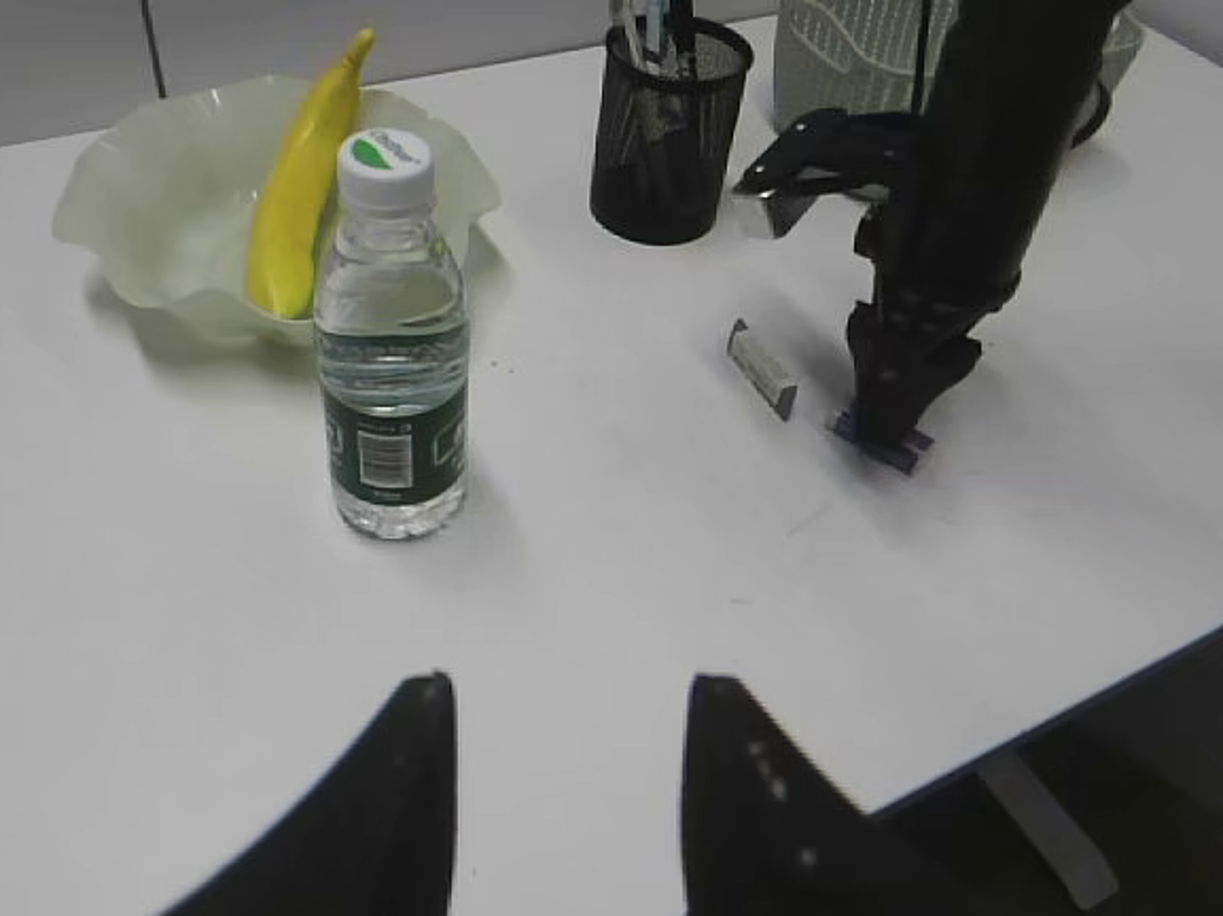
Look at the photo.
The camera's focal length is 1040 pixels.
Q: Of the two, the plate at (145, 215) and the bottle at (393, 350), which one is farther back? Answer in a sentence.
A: Of the two, the plate at (145, 215) and the bottle at (393, 350), the farther is the plate.
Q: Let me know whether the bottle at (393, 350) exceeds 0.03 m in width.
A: yes
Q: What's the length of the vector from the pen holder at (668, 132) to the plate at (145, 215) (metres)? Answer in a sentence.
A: The estimated distance from the plate at (145, 215) to the pen holder at (668, 132) is 0.283 m.
